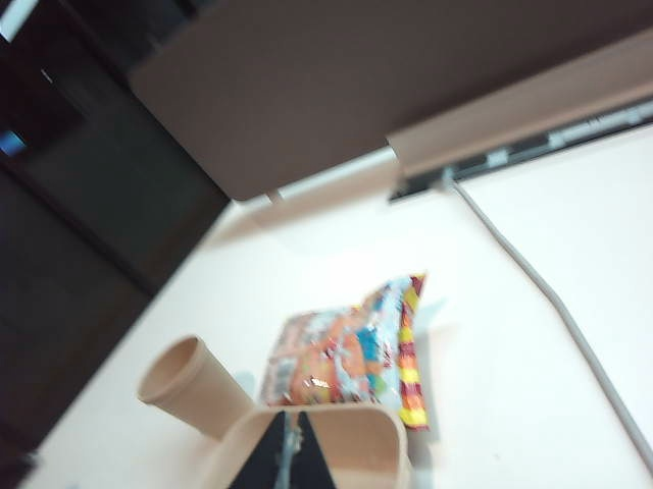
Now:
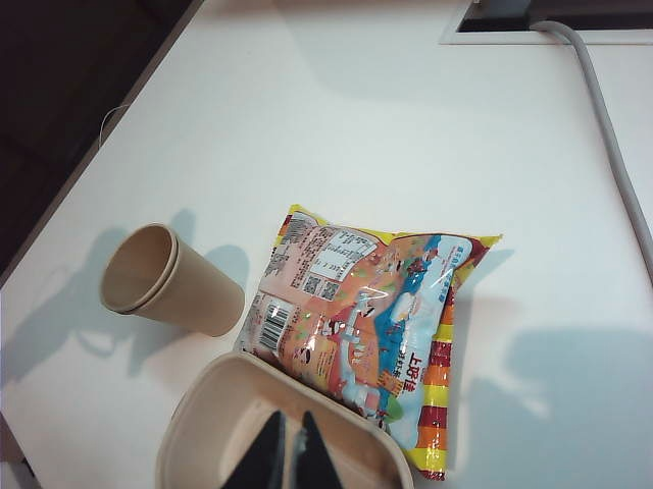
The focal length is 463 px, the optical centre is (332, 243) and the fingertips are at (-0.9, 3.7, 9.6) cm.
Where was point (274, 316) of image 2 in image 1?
[284, 370]
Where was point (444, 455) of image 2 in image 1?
[425, 414]
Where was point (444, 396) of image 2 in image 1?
[415, 377]
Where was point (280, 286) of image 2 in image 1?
[285, 350]
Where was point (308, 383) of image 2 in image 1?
[314, 404]
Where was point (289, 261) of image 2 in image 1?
[290, 335]
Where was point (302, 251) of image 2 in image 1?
[299, 326]
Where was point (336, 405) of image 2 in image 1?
[337, 404]
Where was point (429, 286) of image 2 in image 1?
[388, 304]
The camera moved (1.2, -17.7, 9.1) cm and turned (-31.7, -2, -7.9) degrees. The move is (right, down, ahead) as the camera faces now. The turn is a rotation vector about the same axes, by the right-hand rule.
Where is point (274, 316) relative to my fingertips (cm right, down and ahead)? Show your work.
Match in image 1: (284, 370)
Lens distortion: small
With the camera's turn undone = (284, 370) rotated by (31.7, 2, 7.9) degrees = (301, 101)
Parallax in y = 101 - 316 = -215 px
Pixels from centre = 101 - 243 = -142 px
Depth = (focal length * move down - pixels from centre * move ahead) / parallax = (463 * (-17.7) - (-142) * 9.1) / (-215) = (-8195.1 - (-1292.2)) / (-215) = -6902.9 / (-215) = 32.1 cm
Right of the camera = (x - centre x) * depth / focal length = (274 - 332) * 32.1 / 463 = -4.0 cm
Down from the camera = (y - centre y) * depth / focal length = (316 - 243) * 32.1 / 463 = 5.1 cm
From the fingertips = (right, down, depth) - fingertips = (-4.0, 5.1, 32.1) - (-0.9, 3.7, 9.6) = (-3.1, 1.4, 22.5) cm
If I closed now, would that point be between the fingertips? no
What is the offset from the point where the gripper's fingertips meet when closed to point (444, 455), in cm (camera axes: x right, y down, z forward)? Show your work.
Match in image 1: (425, 414)
Lens distortion: small
With the camera's turn undone = (425, 414) rotated by (31.7, 2, 7.9) degrees = (431, 162)
Parallax in y = 162 - 455 = -293 px
Pixels from centre = 162 - 243 = -81 px
Depth = (focal length * move down - pixels from centre * move ahead) / parallax = (463 * (-17.7) - (-81) * 9.1) / (-293) = (-8195.1 - (-737.1)) / (-293) = -7458 / (-293) = 25.5 cm
Right of the camera = (x - centre x) * depth / focal length = (444 - 332) * 25.5 / 463 = 6.2 cm
Down from the camera = (y - centre y) * depth / focal length = (455 - 243) * 25.5 / 463 = 11.7 cm
From the fingertips = (right, down, depth) - fingertips = (6.2, 11.7, 25.5) - (-0.9, 3.7, 9.6) = (7.1, 8.0, 15.9) cm
If I closed now, would that point be between the fingertips? no
